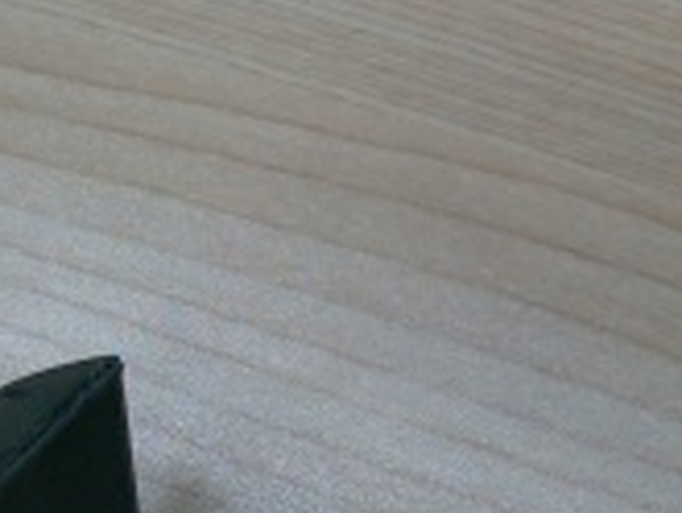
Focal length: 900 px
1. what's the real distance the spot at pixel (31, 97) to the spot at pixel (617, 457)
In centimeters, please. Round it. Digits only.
10
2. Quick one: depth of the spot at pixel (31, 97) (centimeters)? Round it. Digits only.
14
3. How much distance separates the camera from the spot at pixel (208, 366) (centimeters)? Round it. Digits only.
11
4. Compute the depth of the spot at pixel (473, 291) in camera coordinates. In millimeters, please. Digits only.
113
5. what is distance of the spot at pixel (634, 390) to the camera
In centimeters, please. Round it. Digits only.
10
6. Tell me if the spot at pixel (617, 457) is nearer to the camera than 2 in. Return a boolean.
False
